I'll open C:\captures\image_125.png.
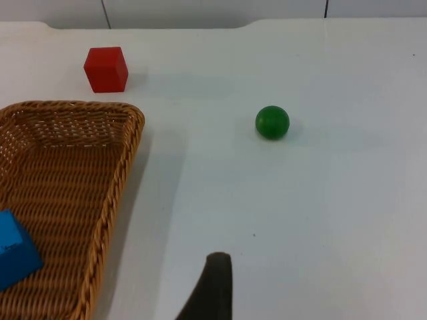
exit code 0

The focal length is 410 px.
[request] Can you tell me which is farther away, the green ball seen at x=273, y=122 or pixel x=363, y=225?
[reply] The green ball seen at x=273, y=122
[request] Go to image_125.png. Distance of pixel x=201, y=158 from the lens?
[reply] Around 52.8 cm
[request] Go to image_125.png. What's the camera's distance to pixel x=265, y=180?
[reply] Around 49.6 cm
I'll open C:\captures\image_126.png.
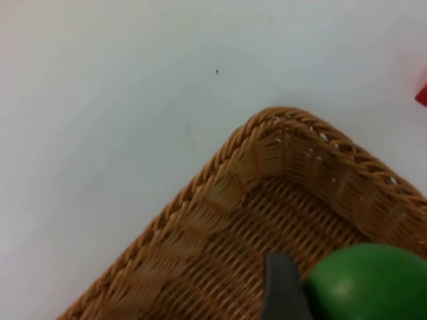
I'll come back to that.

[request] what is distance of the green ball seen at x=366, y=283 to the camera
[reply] Around 10.2 cm
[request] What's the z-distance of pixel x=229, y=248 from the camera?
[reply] Around 30.9 cm
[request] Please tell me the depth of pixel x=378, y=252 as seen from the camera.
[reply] Around 10.9 cm
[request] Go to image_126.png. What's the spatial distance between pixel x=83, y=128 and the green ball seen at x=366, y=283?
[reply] Around 30.2 cm
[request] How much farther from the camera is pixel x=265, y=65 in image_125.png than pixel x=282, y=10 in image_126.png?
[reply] 26.8 cm
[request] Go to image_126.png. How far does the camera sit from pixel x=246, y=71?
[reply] Around 36.4 cm
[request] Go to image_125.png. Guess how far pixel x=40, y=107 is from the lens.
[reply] Around 51.2 cm
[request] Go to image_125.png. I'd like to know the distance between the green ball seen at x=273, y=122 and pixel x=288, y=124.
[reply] Around 5.0 cm
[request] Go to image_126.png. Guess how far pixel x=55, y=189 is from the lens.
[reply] Around 34.1 cm
